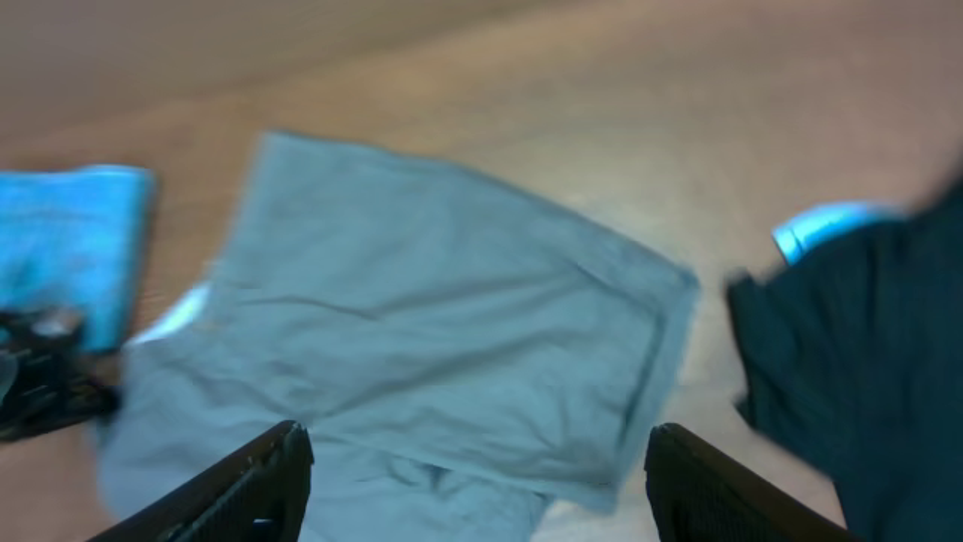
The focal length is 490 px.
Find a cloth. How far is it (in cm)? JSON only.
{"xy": [440, 321], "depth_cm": 50.7}
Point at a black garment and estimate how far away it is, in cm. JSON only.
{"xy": [850, 325], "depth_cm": 41.1}
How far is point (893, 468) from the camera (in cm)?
38.7
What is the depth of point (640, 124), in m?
0.517
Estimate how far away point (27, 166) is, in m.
0.688
